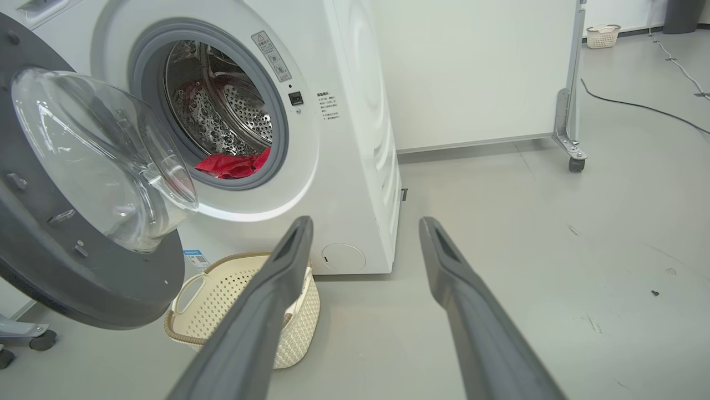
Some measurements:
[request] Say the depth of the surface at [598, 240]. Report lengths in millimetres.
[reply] 563 millimetres.
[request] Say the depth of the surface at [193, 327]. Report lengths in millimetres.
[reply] 541 millimetres.
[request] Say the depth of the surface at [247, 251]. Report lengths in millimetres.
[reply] 649 millimetres.
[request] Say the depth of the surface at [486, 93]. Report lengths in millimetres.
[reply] 799 millimetres.
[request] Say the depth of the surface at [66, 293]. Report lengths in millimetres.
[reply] 232 millimetres.
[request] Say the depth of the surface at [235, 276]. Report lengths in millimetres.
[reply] 637 millimetres.
